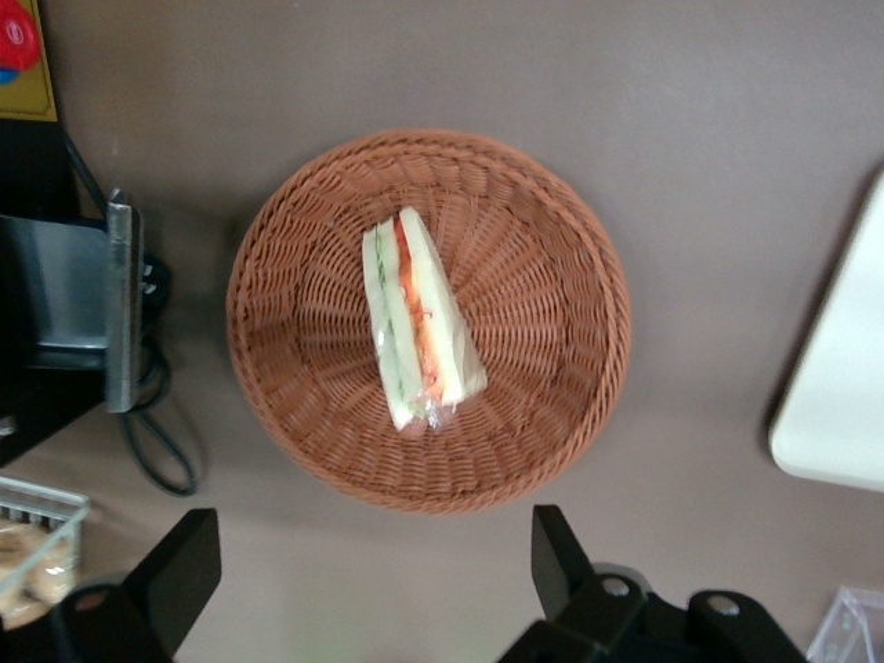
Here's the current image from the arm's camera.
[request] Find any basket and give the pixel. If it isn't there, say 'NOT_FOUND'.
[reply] (553, 276)
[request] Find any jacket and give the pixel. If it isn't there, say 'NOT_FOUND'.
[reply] NOT_FOUND
